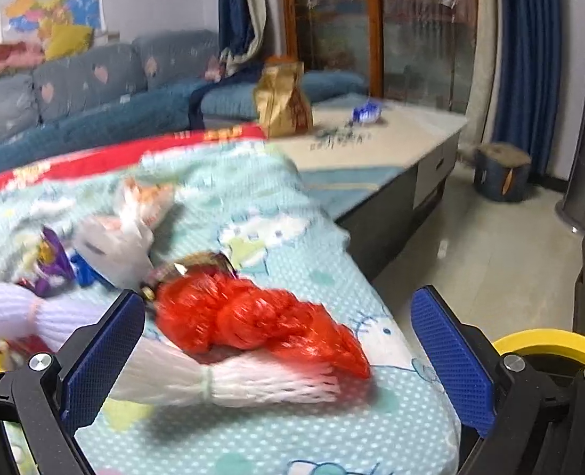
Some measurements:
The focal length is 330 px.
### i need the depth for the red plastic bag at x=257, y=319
19.1 cm, roughly.

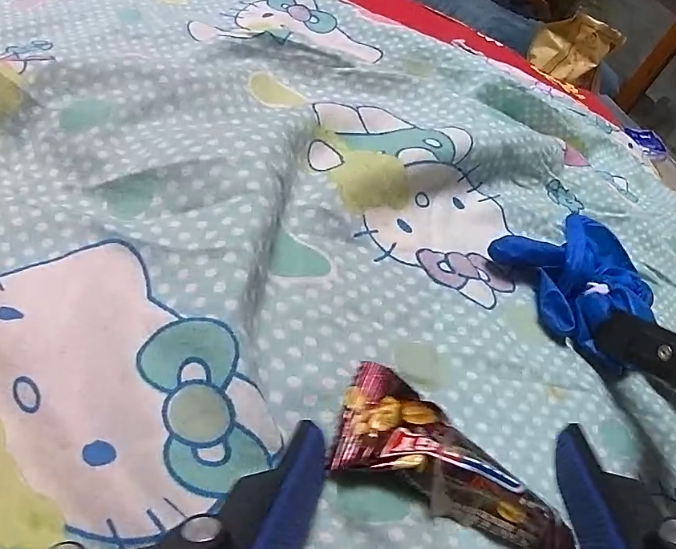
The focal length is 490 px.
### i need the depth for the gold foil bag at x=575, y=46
84.1 cm, roughly.

